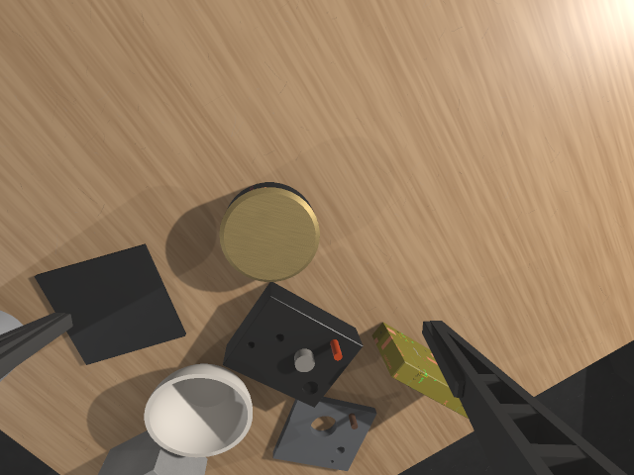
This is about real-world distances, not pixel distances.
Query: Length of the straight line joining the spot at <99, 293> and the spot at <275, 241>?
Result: 17 cm.
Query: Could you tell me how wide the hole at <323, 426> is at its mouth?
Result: 3 cm.
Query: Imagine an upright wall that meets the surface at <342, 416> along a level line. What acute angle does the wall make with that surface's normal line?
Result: 1°.
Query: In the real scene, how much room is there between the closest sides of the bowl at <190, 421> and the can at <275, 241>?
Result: 10 cm.
